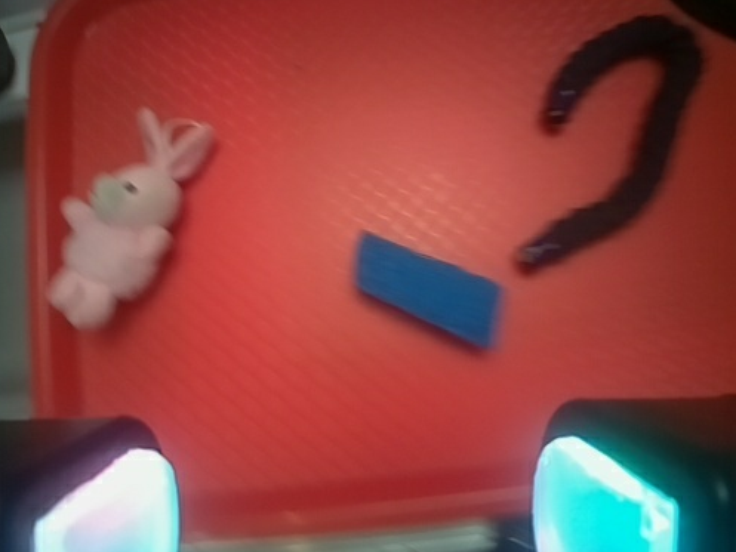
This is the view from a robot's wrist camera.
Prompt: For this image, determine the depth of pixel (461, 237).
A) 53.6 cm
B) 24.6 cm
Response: B

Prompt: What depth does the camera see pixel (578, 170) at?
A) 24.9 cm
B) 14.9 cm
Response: A

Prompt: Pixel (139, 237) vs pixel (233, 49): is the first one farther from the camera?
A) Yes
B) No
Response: B

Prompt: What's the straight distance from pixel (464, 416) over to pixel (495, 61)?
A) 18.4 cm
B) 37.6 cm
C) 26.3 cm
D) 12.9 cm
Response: A

